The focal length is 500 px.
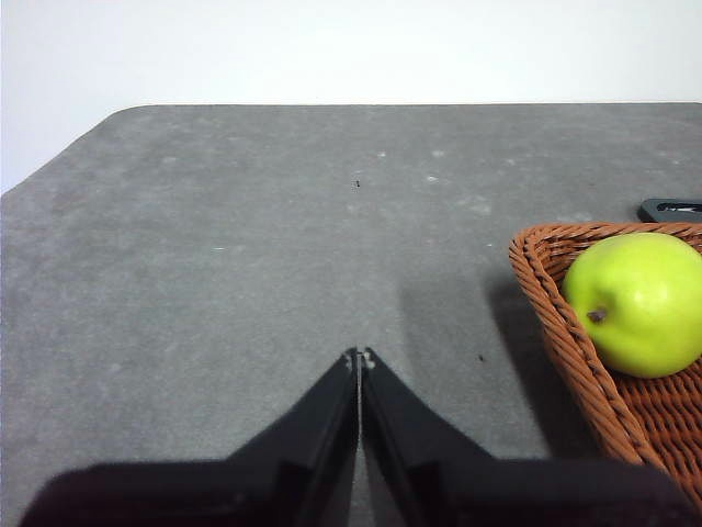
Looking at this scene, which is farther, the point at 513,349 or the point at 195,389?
the point at 513,349

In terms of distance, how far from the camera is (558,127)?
2.137 feet

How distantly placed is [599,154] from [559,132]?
77mm

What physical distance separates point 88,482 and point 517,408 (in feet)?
0.814

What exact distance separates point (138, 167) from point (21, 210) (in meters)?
0.121

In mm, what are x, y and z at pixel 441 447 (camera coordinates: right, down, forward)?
(13, 30, 82)

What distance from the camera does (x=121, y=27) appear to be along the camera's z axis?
0.657 metres

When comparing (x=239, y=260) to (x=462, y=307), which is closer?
(x=462, y=307)

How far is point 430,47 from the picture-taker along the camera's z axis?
2.271ft

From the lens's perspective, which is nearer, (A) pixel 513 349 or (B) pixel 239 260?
(A) pixel 513 349

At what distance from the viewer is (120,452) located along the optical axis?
0.801ft

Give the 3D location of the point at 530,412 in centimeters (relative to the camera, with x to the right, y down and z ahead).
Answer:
(9.1, 7.9, 26.6)

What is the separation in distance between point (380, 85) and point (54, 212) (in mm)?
456

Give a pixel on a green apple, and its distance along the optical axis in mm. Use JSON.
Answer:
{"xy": [635, 302], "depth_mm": 229}

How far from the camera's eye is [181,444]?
0.249 m

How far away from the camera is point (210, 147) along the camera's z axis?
23.22 inches

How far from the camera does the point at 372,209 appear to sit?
18.14 inches

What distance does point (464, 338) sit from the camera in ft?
1.029
